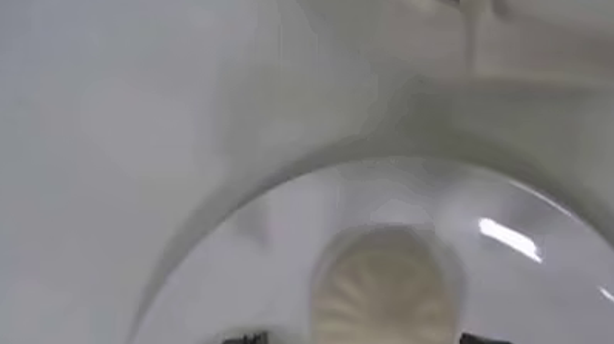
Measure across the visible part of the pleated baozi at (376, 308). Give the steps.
True size ≈ 7.8 cm
Endpoints: (310, 308), (457, 308)
Size in pixels = 457 − 310 = 147 px
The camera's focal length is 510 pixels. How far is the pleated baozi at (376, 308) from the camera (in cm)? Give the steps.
Distance from the camera = focal length × true size ÷ size in pixels = 510 × 7.8 ÷ 147 = 27.1 cm
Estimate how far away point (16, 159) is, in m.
0.294
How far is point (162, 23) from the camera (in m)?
0.302
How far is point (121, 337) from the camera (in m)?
0.291
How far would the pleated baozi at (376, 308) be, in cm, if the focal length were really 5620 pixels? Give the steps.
Distance from the camera = focal length × true size ÷ size in pixels = 5620 × 7.8 ÷ 147 = 298.2 cm
